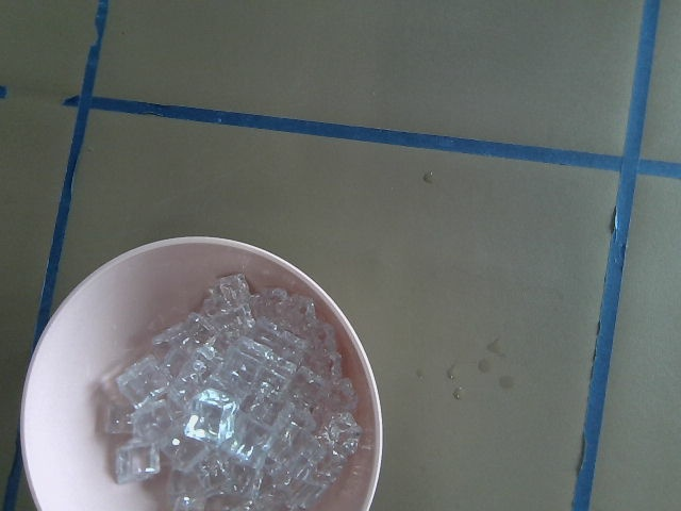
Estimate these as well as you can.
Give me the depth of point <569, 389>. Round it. 13 in
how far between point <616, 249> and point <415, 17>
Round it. 8 in
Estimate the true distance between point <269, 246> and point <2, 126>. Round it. 10 in
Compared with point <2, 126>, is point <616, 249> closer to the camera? Yes
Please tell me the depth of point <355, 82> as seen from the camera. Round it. 14 in
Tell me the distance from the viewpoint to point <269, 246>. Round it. 14 in
